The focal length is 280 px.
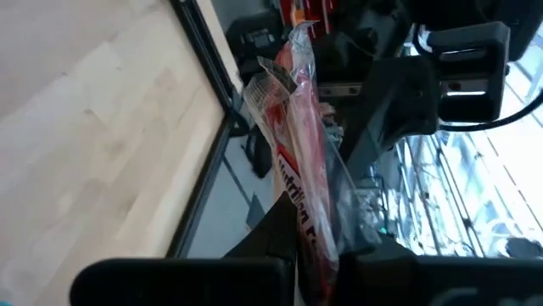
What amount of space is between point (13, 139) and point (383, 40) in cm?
35.3

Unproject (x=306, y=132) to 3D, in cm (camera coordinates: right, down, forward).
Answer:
(1.1, -0.7, 8.7)

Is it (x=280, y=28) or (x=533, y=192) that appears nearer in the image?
(x=280, y=28)

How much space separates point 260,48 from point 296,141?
9.455 feet

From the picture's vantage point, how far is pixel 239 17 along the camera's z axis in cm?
307.6

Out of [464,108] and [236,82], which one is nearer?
[464,108]

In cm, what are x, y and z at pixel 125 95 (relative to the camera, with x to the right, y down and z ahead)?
(-22.3, -9.1, 41.6)

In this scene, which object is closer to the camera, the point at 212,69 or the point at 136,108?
the point at 136,108

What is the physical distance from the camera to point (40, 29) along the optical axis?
1.003 feet

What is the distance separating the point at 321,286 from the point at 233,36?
2.877 metres

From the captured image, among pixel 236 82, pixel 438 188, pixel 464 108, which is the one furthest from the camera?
pixel 438 188

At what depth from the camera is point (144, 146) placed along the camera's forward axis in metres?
0.442

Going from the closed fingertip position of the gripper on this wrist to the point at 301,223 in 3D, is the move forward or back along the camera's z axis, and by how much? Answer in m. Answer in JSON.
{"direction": "back", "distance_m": 0.028}

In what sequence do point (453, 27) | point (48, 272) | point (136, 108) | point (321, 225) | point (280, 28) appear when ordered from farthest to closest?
point (280, 28)
point (136, 108)
point (48, 272)
point (453, 27)
point (321, 225)

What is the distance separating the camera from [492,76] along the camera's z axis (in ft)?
0.489

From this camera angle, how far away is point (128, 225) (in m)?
0.398

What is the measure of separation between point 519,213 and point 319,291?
4.456 metres

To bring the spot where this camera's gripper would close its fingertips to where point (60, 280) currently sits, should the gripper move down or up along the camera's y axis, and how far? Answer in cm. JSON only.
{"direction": "down", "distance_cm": 12.1}

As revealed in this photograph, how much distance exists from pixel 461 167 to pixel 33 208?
4789mm

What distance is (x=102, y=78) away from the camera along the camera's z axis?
37.8 centimetres

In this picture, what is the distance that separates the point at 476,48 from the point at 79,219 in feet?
1.359

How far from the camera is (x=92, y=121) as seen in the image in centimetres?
35.8

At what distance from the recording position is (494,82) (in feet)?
0.495

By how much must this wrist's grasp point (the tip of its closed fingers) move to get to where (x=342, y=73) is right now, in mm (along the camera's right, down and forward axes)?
(39, -76, 84)

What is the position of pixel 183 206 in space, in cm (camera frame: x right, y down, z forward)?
(-17.1, 10.0, 52.8)

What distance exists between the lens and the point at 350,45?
0.609ft

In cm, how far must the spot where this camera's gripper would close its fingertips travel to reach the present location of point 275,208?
2.5
